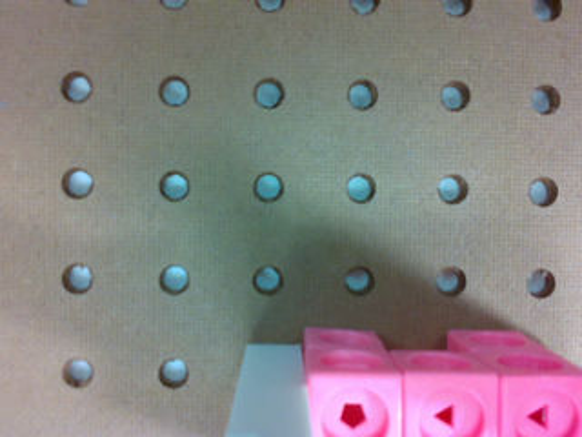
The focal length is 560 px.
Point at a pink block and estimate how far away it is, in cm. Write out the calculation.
Pixel: (450, 388)
Edge pixels: (404, 394), (497, 394)
Span in pixels = 497 - 404 = 93 px
Real span ≈ 2.0 cm
Depth = focal length × real span / span in pixels = 560 × 2.0 / 93 = 12.0 cm
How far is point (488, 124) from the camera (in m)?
0.154
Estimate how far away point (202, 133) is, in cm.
15.1
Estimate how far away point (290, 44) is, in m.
0.151
